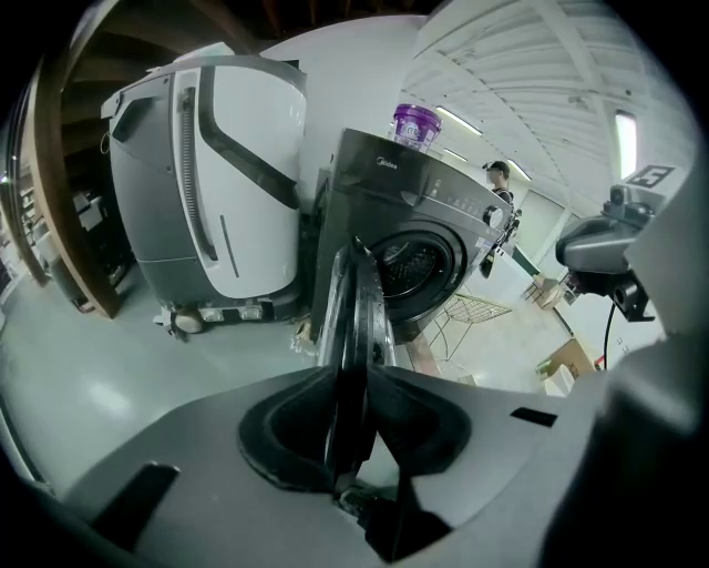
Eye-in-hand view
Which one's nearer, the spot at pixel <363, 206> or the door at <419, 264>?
The spot at pixel <363, 206> is closest.
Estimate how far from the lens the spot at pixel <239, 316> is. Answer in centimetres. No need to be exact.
Maybe 72 cm.
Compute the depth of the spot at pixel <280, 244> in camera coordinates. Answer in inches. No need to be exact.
The spot at pixel <280, 244> sits about 23 in away.
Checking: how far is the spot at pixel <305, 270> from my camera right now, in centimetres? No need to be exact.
About 86 cm.
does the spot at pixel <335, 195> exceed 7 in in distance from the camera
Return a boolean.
True
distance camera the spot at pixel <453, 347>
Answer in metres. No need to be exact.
Somewhere near 1.28 m.
